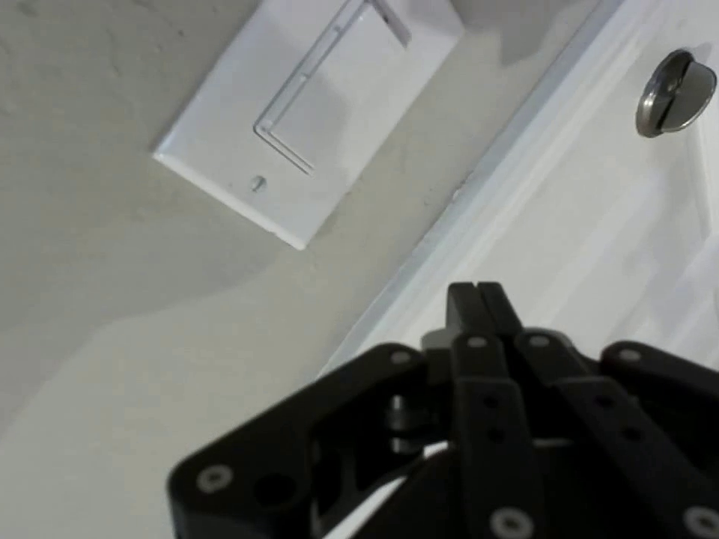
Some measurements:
[request] Looking at this photo, what's the depth of the spot at pixel (375, 87)? Give it in centimetres. No need to be exact. Say it as you would aloud.
[reply] Twenty-three centimetres.
[request] How far is the spot at pixel (244, 64) from me, looking through this camera? Give it in centimetres. No need to be exact. Say it as you would aloud.
[reply] Nineteen centimetres.
[request] Let me know the depth of the spot at pixel (467, 157). Give it in centimetres. No need to be exact. Say it as you would aloud.
[reply] Twenty-nine centimetres.
[request] please estimate depth for the spot at pixel (488, 449)
Give it in centimetres. No need to be exact. Say it as you would aloud.
[reply] Eight centimetres.
[request] What's the camera's distance to the spot at pixel (117, 69)? Give it in centimetres. No need to be exact. Say it as you would aloud.
[reply] Seventeen centimetres.
[request] Estimate depth: the spot at pixel (38, 388). Give it in centimetres. No need to be exact. Say it as you would aloud.
[reply] Twenty-one centimetres.
[request] Camera distance of the spot at pixel (554, 72)? Give it in centimetres. No need to be exact. Say it as you would aloud.
[reply] Twenty-nine centimetres.
